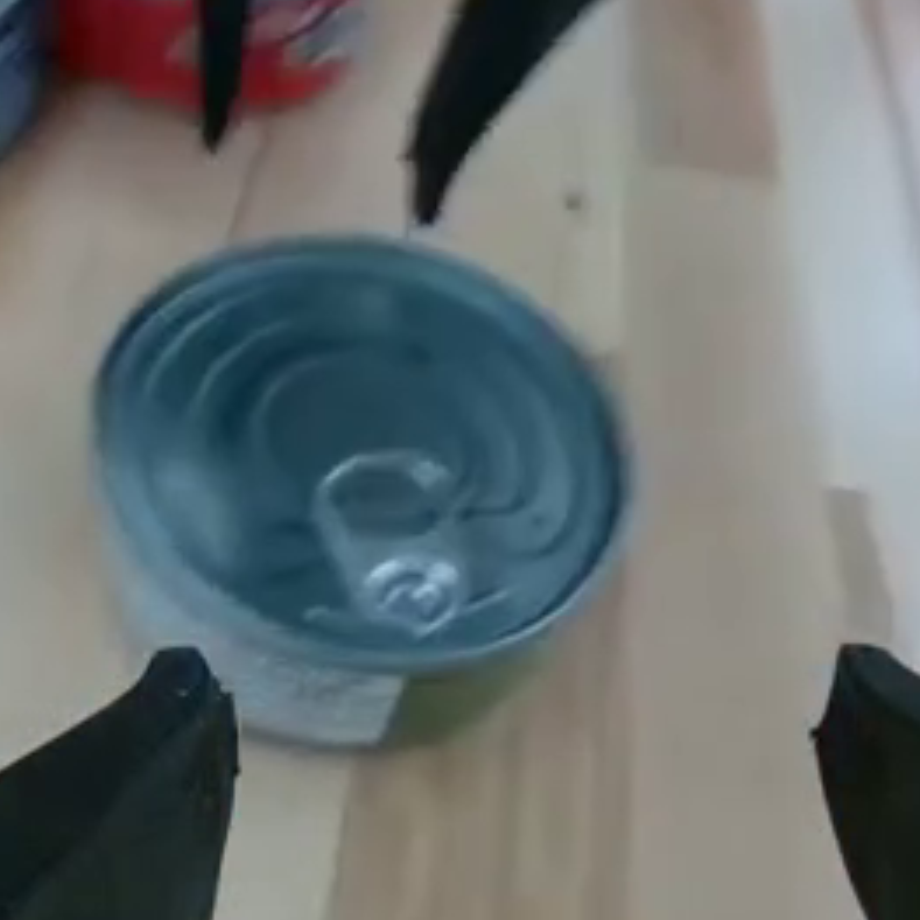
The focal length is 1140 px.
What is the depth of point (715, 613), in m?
0.21
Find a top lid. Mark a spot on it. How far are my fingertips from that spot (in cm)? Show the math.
Where the fingertips would meet: at (524, 712), depth ≈ 11.0 cm
Top lid: at (358, 432), depth ≈ 18.1 cm
Ahead = object depth - fingertip depth = 18.1 - 11.0 = 7.1 cm
Right of the fingertips ≈ -2.0 cm
Down from the fingertips ≈ -3.2 cm
Straight-line distance = sqrt(ahead^2 + right^2 + down^2) = sqrt(7.1^2 + (-2.0)^2 + (-3.2)^2) = 8.0 cm
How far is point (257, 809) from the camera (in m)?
0.17
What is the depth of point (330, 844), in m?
0.17
